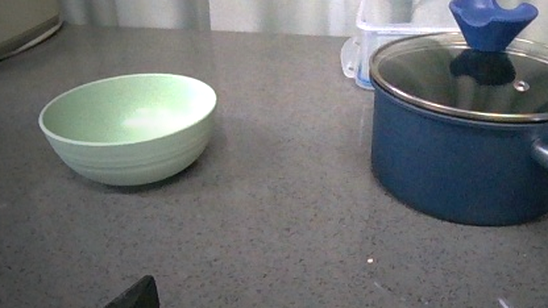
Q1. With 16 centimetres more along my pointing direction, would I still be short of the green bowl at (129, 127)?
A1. Yes.

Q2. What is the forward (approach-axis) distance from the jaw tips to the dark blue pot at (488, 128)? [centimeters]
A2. 22.7 centimetres.

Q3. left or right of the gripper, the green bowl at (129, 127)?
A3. Left.

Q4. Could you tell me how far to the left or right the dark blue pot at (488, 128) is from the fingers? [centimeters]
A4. 9.7 centimetres to the right.

